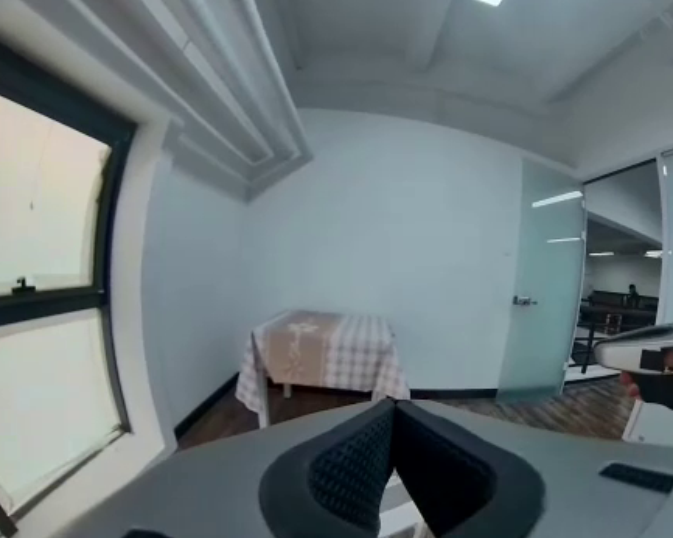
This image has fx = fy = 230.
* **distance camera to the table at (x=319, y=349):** 1.23 m.
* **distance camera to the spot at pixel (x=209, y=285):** 1.60 m.
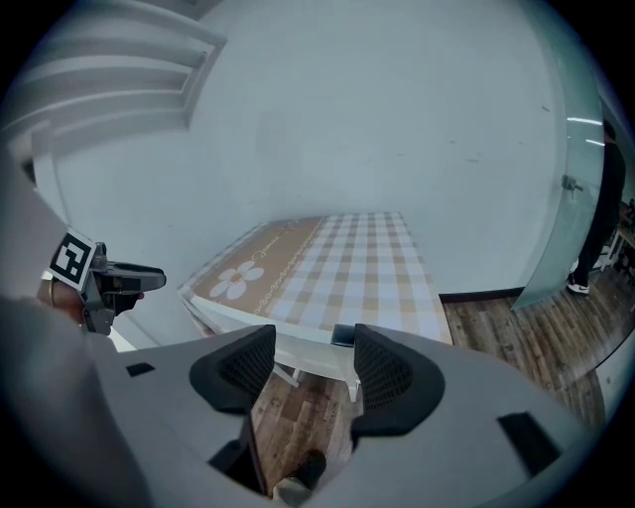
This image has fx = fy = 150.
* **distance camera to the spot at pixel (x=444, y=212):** 0.62 m.
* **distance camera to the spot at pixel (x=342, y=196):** 0.74 m.
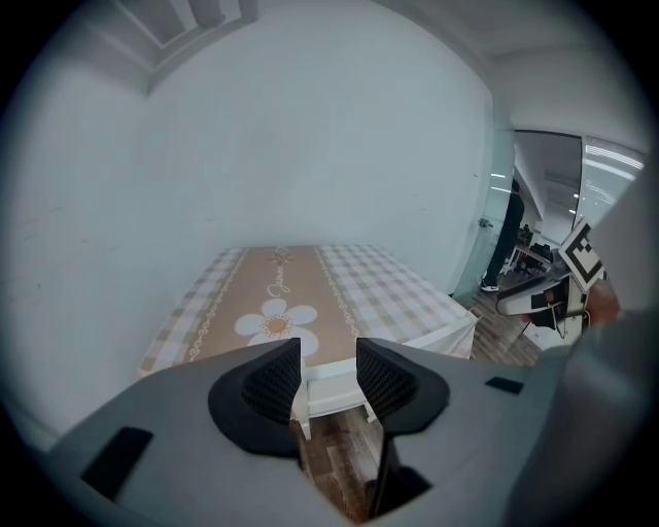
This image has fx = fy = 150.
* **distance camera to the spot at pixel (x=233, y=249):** 0.62 m.
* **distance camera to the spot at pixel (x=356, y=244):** 0.90 m.
